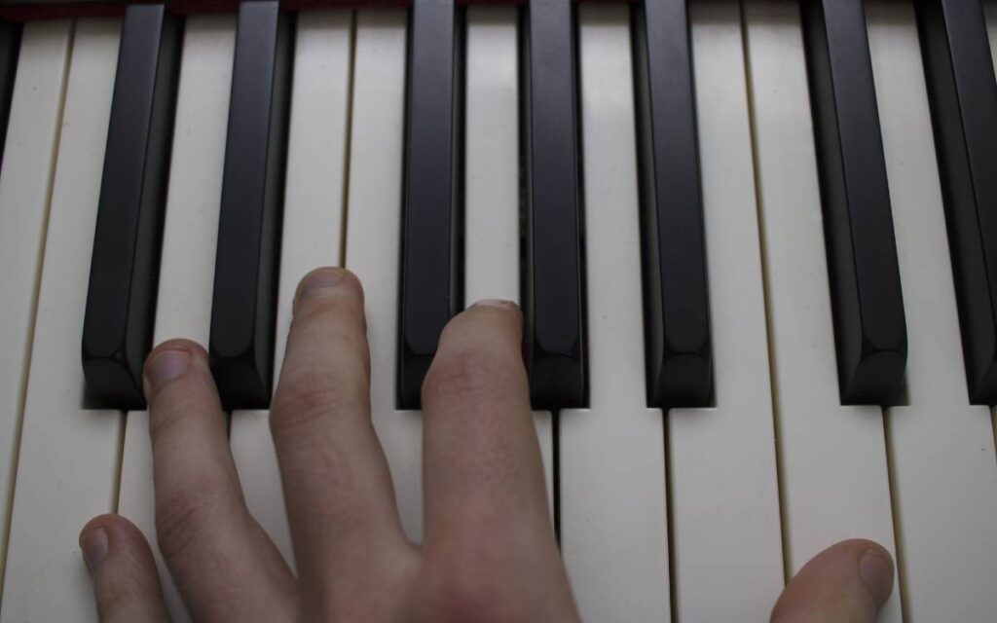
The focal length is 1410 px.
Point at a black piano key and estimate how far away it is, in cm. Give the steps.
Position in the image: (130, 210)
Opposite edges: (110, 405), (155, 7)
Apparent size = sqrt((155 - 110)^2 + (405 - 7)^2) = 401 px
Physical size: about 9.3 cm
Distance = focal length * physical size / apparent size = 1410 * 9.3 / 401 = 32.7 cm
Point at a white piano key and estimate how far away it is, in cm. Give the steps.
Position in the image: (619, 408)
Opposite edges: (605, 9), (619, 617)
Apparent size = sqrt((619 - 605)^2 + (617 - 9)^2) = 608 px
Physical size: about 13.5 cm
Distance = focal length * physical size / apparent size = 1410 * 13.5 / 608 = 31.3 cm
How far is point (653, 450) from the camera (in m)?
0.31
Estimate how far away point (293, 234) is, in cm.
33.2
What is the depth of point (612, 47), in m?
0.34
